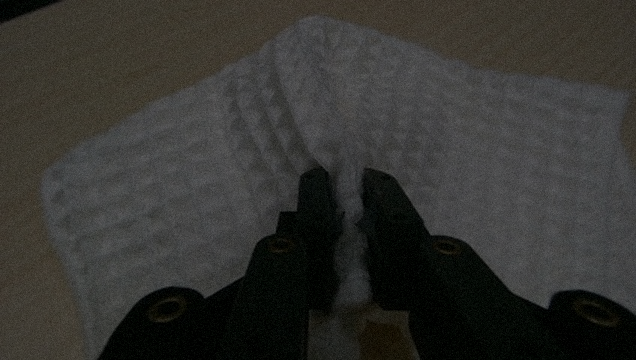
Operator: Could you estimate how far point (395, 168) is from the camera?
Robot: approx. 16.1 centimeters
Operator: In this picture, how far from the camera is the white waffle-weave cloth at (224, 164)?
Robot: approx. 15.9 centimeters
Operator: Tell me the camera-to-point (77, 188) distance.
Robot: approx. 15.4 centimeters
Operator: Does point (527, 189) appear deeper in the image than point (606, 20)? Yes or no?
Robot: no
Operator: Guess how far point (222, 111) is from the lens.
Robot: approx. 17.2 centimeters
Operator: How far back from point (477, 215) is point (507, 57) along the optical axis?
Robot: approx. 6.0 centimeters
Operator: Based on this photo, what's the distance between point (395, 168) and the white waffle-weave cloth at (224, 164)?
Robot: approx. 8.4 centimeters
